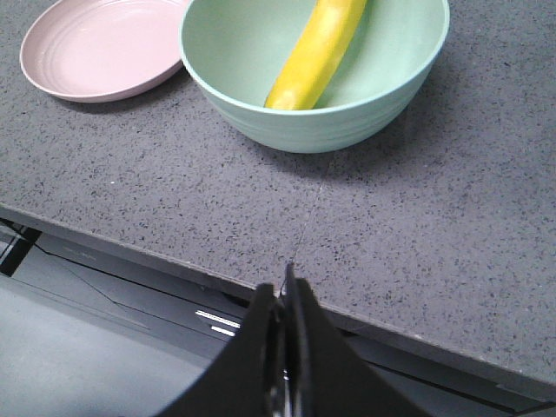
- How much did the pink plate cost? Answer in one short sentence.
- I can't tell the plate's price from the photo.
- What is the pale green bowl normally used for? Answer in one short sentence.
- It is normally used for holding or serving food.
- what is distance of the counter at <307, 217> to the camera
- 33.3 centimetres or so.
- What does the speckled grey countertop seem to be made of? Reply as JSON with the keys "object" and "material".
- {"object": "countertop", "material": "stone, or something made to look like it"}
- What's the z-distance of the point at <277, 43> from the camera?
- The camera is 40.0 centimetres from the point at <277, 43>.
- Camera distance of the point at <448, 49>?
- Roughly 40.8 centimetres.
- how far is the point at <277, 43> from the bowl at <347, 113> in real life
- approx 16.9 centimetres
